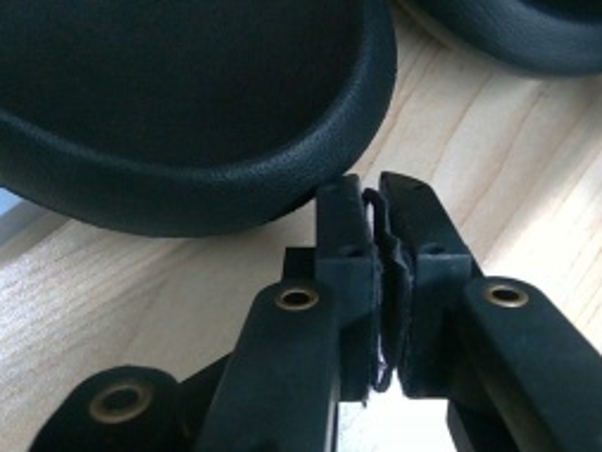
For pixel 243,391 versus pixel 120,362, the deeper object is pixel 120,362.
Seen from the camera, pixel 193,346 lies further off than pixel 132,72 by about 2.7 centimetres.
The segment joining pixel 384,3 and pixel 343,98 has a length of 2.7 centimetres.
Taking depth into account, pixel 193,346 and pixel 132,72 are 6.1 centimetres apart.
